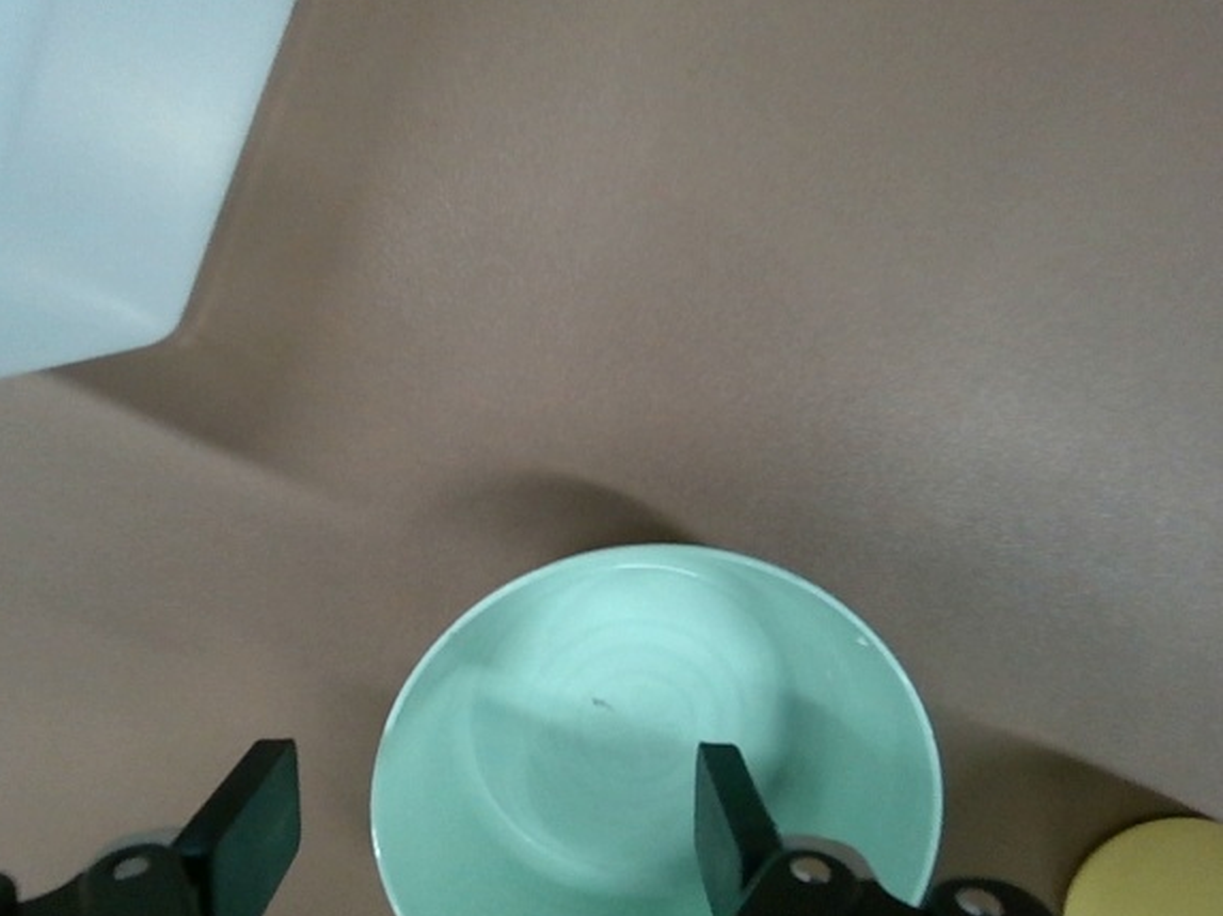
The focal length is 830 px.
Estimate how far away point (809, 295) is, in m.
0.197
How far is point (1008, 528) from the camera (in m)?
0.205
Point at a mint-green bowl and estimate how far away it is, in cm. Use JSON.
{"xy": [536, 750], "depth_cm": 21.1}
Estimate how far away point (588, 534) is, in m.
0.207
